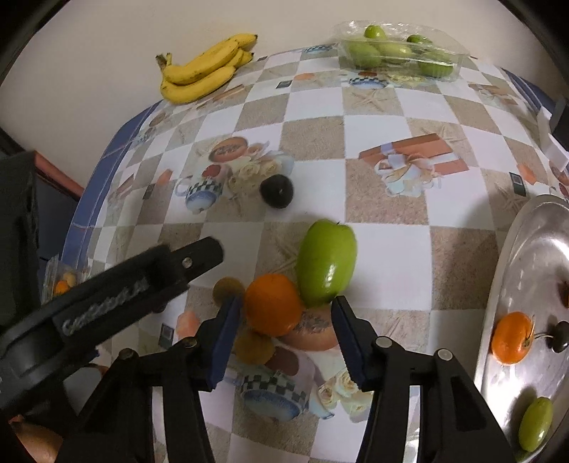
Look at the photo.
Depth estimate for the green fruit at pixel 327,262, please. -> About 0.116 meters from the camera.
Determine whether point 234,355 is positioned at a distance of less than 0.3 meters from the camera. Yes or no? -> Yes.
